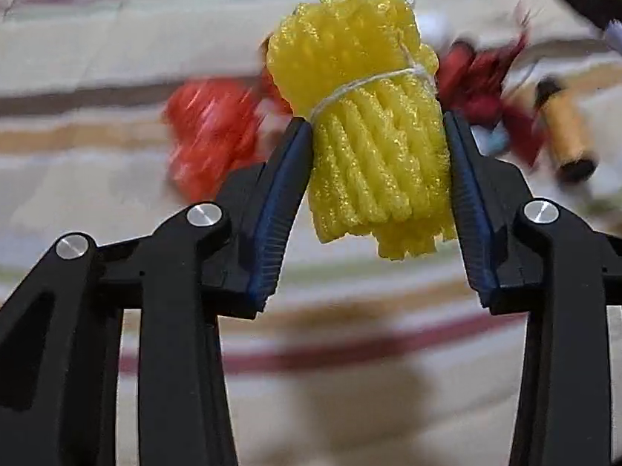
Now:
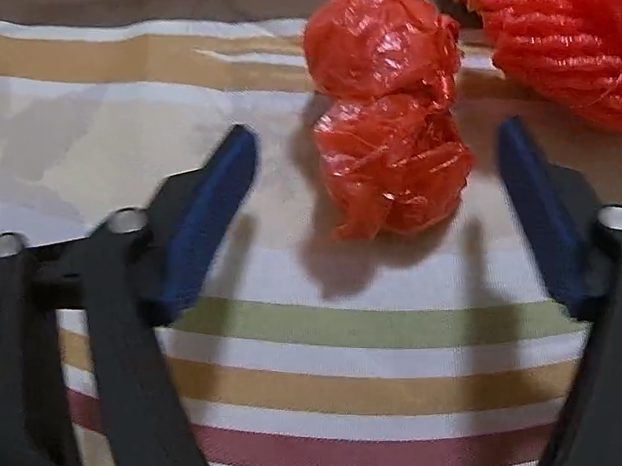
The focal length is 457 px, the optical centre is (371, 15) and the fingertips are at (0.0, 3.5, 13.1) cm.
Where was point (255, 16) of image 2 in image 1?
[142, 105]
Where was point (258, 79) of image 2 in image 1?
[147, 145]
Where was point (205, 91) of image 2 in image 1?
[115, 155]
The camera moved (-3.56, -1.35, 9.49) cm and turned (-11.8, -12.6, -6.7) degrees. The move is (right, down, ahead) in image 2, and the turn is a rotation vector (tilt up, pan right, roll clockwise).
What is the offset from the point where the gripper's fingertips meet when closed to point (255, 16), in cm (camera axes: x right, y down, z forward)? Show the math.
Match in image 1: (142, 105)
Lens distortion: too large to triangulate
Depth by eye ≈ 18.7 cm
Right of the camera ≈ -4.9 cm
Down from the camera ≈ 0.1 cm
From the fingertips = (right, down, depth) - fingertips = (-4.9, 0.1, 18.7) - (0.0, 3.5, 13.1) = (-4.9, -3.4, 5.6) cm
Would closing now pinch that exact spot? no
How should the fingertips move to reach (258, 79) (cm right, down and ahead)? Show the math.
Match in image 1: (147, 145)
Lens distortion: too large to triangulate
Depth by eye ≈ 16.5 cm
Right of the camera = (x - centre x) × depth / focal length = (258 - 371) × 16.5 / 457 = -4.1 cm
Down from the camera = (y - centre y) × depth / focal length = (79 - 15) × 16.5 / 457 = 2.3 cm
From the fingertips = (right, down, depth) - fingertips = (-4.1, 2.3, 16.5) - (0.0, 3.5, 13.1) = (-4.1, -1.2, 3.4) cm
Would closing now pinch that exact spot? no
